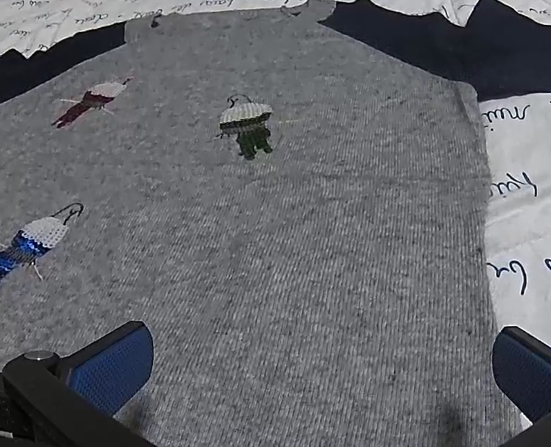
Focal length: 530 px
pixel <431, 153> to pixel <92, 421> straight line (inches):
9.6
camera range to pixel <92, 421> (inches):
2.9
range to pixel <95, 296> (inches):
9.2
